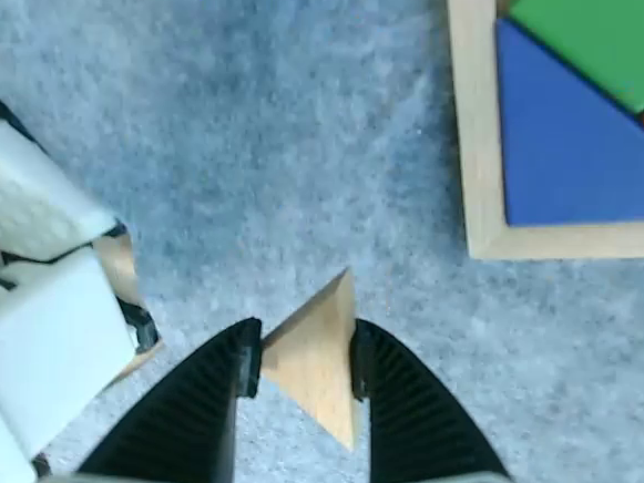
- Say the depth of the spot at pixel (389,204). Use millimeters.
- about 141mm
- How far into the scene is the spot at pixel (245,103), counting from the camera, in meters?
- about 0.141m
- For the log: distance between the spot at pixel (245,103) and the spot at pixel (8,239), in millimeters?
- about 100mm
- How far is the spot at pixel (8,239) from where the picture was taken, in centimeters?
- about 17.4cm
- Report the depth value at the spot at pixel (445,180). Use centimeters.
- about 13.2cm
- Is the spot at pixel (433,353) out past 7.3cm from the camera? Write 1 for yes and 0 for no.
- 1
